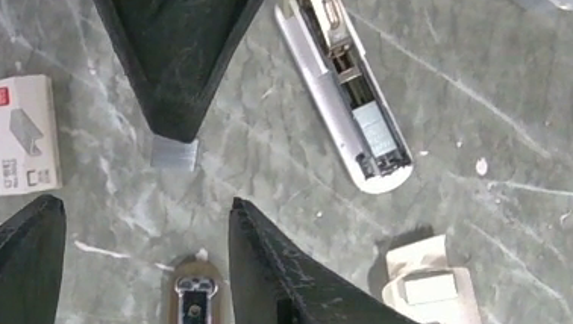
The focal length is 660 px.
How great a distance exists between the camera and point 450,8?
334 millimetres

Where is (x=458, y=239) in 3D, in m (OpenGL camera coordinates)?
(0.081, -0.037, -0.338)

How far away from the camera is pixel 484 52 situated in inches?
13.26

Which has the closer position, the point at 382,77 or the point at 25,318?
the point at 25,318

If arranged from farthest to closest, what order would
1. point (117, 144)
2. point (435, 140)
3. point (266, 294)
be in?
point (435, 140) → point (117, 144) → point (266, 294)

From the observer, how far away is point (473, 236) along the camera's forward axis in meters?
0.339

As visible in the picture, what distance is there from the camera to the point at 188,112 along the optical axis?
0.170 m

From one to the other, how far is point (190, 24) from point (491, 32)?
0.714 ft

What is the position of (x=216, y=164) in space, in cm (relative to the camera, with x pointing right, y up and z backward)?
(-3.5, -0.1, -31.9)

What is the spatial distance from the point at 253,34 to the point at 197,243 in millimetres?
106

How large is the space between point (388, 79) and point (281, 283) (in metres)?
0.247

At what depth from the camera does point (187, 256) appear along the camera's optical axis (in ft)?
1.045

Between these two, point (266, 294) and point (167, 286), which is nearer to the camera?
point (266, 294)

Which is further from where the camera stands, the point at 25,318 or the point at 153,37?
the point at 153,37

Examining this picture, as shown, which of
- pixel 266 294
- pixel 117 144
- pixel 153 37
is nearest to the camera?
pixel 266 294

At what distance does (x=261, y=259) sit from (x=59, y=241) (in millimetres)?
59

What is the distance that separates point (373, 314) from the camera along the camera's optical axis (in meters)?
0.087

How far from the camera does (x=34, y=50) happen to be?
30.5 centimetres

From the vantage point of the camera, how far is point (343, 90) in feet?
0.993

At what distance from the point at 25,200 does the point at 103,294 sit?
0.060 metres

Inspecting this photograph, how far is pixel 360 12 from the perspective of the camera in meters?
0.328

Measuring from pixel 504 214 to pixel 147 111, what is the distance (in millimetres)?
225

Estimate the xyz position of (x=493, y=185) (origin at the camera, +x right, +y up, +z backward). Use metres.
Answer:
(0.098, -0.011, -0.339)
